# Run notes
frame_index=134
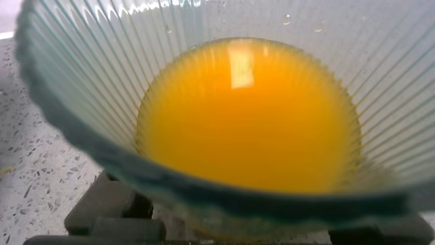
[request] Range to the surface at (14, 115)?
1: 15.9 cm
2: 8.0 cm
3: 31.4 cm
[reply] 1
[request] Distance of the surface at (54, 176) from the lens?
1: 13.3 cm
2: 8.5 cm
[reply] 1
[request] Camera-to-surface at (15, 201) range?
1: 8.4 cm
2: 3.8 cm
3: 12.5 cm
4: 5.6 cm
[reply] 3
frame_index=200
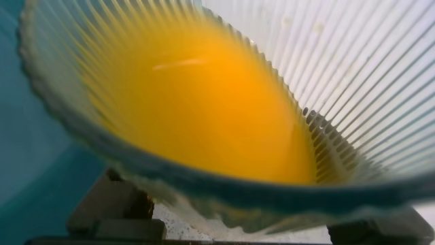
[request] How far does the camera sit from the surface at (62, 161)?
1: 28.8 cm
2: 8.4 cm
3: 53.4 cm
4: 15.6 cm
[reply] 4
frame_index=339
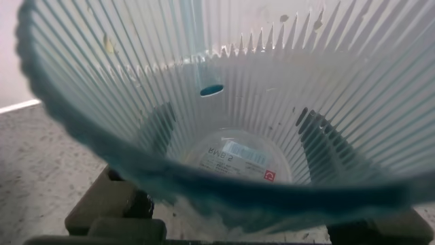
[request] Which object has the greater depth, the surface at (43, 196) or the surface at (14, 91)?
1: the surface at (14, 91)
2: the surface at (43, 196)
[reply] 1
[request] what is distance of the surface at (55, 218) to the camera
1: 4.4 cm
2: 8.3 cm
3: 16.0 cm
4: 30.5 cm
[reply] 3
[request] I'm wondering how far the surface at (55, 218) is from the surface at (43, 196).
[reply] 2.1 cm.
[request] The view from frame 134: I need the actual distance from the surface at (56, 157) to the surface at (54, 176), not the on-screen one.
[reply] 1.3 cm.
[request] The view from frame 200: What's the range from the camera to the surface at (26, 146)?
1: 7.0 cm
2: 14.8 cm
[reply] 2
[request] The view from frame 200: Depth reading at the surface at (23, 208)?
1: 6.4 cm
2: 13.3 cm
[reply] 2
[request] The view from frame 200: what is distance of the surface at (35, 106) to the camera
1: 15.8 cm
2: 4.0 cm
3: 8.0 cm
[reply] 1
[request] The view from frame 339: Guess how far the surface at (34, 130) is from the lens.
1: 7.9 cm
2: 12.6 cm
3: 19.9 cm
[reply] 3
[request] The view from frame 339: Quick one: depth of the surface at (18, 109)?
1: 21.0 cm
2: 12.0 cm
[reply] 1
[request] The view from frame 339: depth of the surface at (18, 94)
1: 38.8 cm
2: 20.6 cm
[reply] 2
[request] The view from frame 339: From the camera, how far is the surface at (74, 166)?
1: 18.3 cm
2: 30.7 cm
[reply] 1
